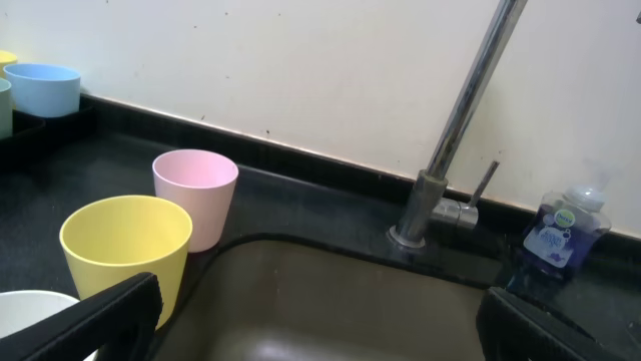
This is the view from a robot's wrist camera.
**Which half of the picture would contain the yellow cup at pixel <125, 234>, left or right, after a flip that keeps the top and bottom edges where they are?**
right

**For someone facing the lens head-on, which arm, right or left, would have to reach across their body to touch the pink plastic cup at pixel <194, 173>?**
left

**Say the pink plastic cup at pixel <194, 173> is blown rightward. Does it drift toward the middle or the edge of the image?**
the middle

**Looking through the wrist camera, on which side of the gripper would you find the yellow cup at pixel <125, 234>: right or left?**
left

